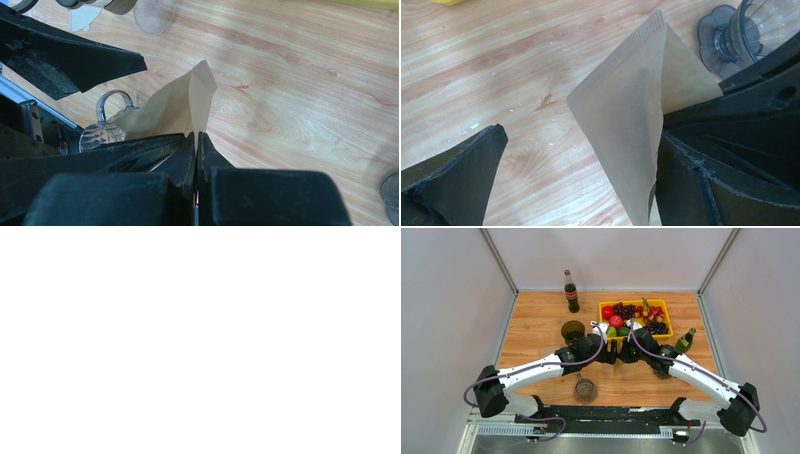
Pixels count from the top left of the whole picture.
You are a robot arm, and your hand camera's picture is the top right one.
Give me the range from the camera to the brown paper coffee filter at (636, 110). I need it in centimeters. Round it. That's 14 cm.
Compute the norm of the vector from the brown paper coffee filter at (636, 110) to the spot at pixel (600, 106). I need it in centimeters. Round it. Around 2 cm, point to point.
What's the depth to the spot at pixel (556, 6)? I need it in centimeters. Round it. Maybe 31 cm.
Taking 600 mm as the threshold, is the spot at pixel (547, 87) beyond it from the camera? no
